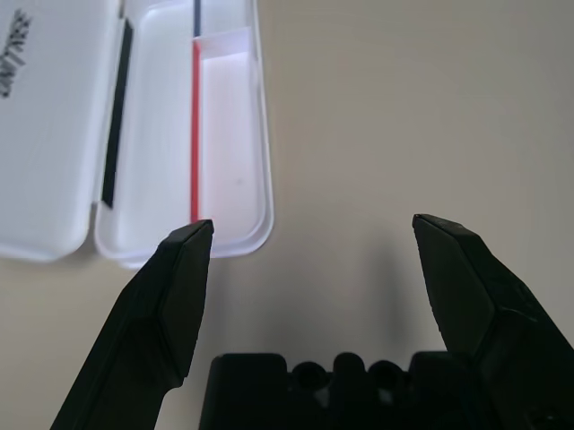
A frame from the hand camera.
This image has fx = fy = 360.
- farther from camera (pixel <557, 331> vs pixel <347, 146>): pixel <347, 146>
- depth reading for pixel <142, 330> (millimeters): 75
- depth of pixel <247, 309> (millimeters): 150
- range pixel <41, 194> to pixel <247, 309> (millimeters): 108
